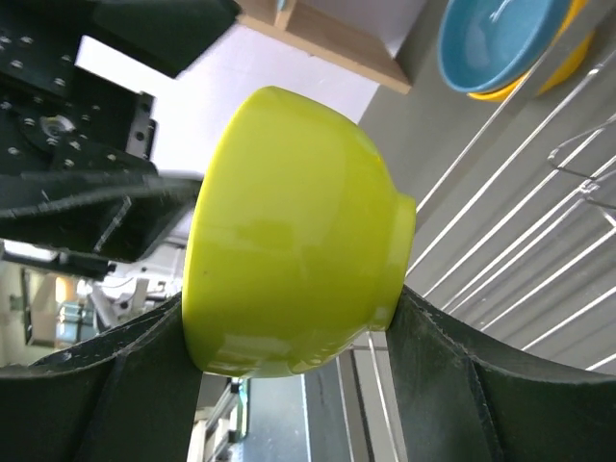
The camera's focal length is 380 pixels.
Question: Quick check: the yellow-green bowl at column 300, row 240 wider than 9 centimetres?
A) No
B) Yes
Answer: A)

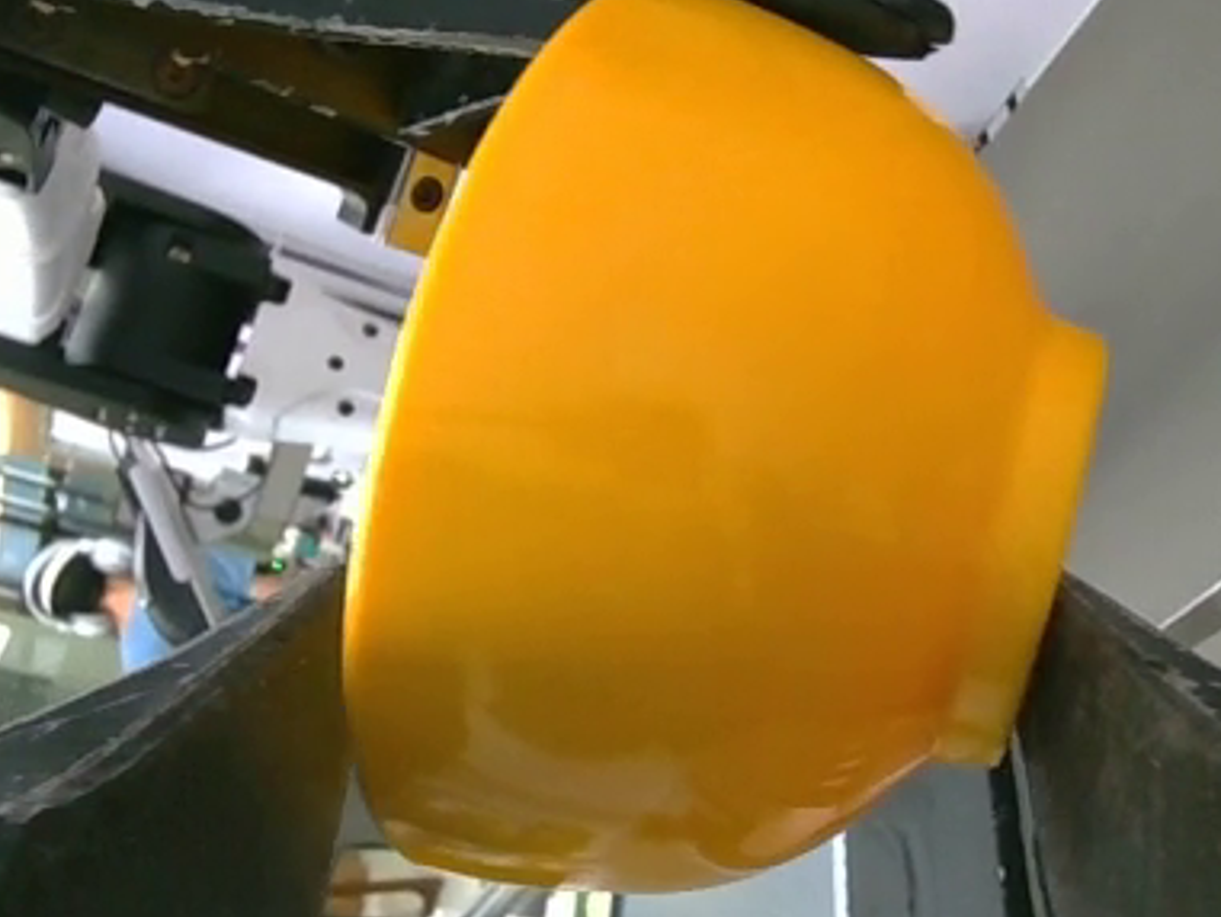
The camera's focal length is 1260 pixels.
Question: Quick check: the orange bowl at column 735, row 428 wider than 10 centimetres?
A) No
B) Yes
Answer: A)

